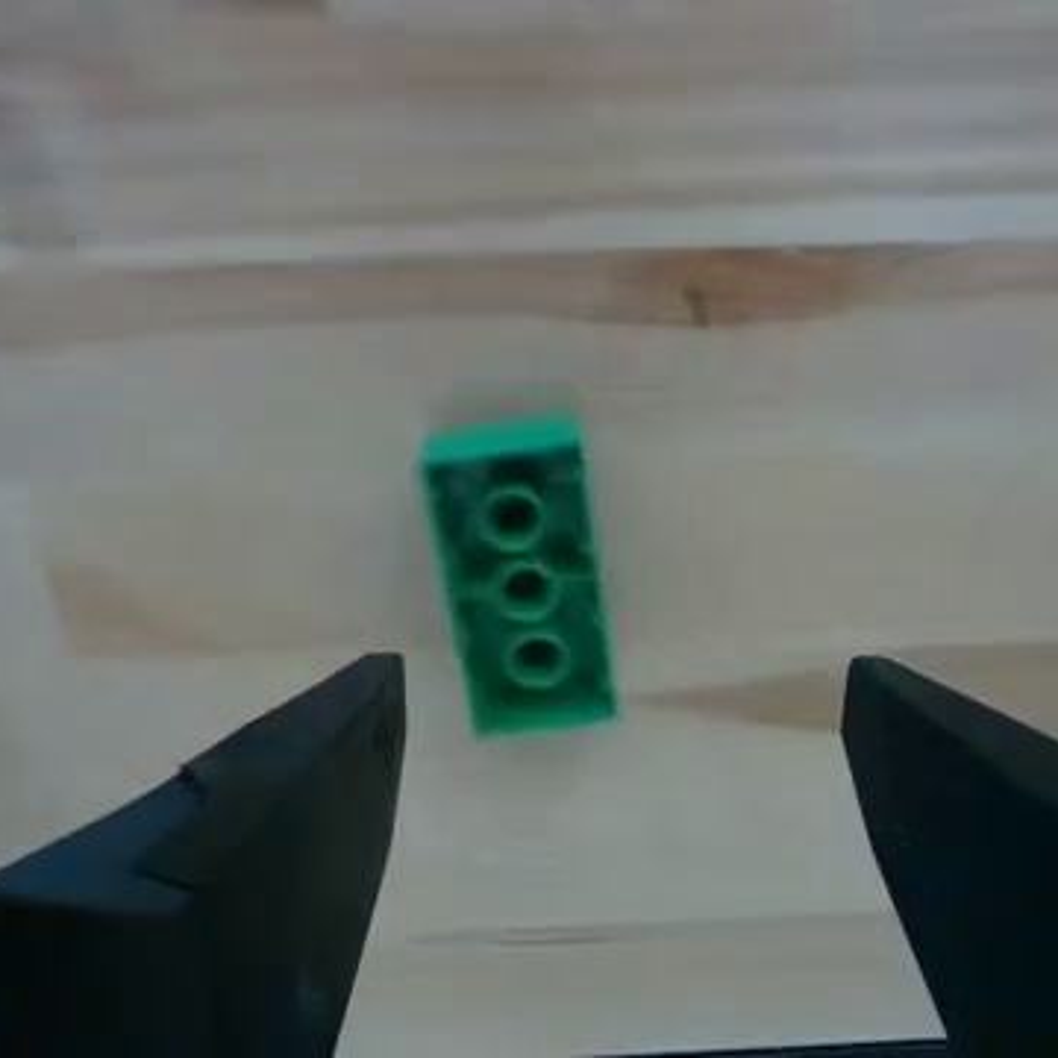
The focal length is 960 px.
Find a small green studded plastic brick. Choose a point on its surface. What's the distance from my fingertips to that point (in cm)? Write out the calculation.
Where the fingertips would meet: pixel (641, 705), depth ≈ 11.0 cm
Small green studded plastic brick: pixel (521, 612), depth ≈ 20.3 cm
Ahead = object depth − fingertip depth = 20.3 − 11.0 = 9.3 cm
Right of the fingertips ≈ -1.7 cm
Down from the fingertips ≈ -0.3 cm
Straight-line distance = √(ahead² + right² + down²) = √(9.3² + (-1.7)² + (-0.3)²) = 9.5 cm
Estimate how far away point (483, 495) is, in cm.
19.7
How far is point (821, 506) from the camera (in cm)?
22.1
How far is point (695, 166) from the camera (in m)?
0.191
